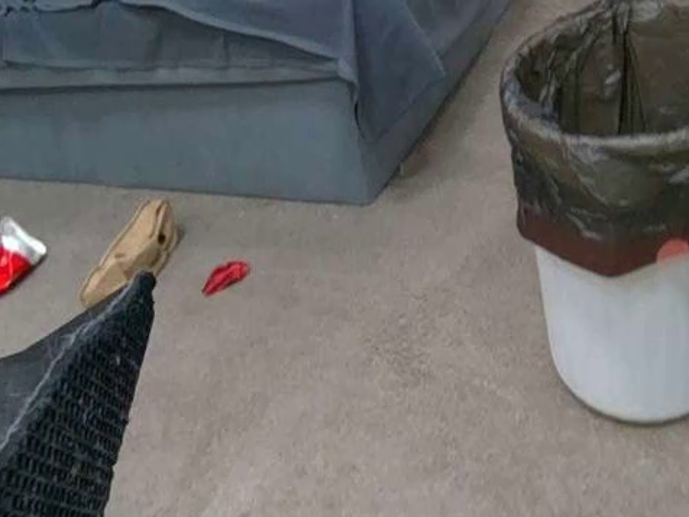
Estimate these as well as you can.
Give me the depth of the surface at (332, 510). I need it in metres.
about 0.685 metres

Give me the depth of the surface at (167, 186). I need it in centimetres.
about 127.3 centimetres

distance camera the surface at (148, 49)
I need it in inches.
about 43.7 inches

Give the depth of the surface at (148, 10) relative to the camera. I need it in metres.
about 1.074 metres

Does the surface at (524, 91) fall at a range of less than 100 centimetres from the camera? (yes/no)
yes

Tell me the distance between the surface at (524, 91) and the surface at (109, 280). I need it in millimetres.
about 618 millimetres

